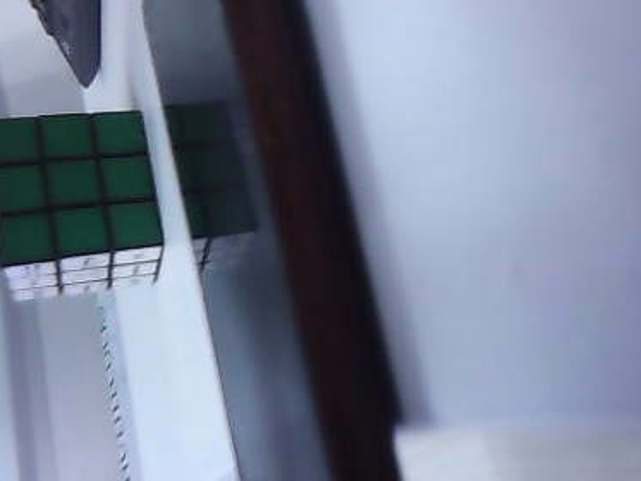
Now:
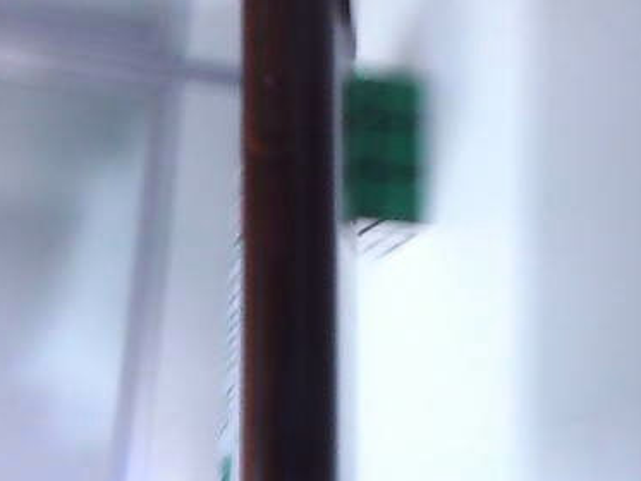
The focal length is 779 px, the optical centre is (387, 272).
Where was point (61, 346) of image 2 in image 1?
out of view
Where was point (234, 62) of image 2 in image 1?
hidden
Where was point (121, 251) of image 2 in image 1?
out of view
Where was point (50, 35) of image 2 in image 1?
out of view
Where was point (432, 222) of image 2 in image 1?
[175, 237]
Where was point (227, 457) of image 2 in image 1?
out of view
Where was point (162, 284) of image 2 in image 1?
[41, 371]
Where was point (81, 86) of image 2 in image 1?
out of view
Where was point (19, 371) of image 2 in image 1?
out of view
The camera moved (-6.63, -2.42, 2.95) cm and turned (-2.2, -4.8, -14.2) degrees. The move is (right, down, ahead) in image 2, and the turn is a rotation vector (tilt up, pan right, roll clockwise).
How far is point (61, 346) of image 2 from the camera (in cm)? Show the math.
In image 1: out of view, so can't triangulate
Depth ≈ 80.1 cm
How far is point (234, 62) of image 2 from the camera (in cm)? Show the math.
In image 1: hidden, so can't triangulate
Depth ≈ 88.6 cm
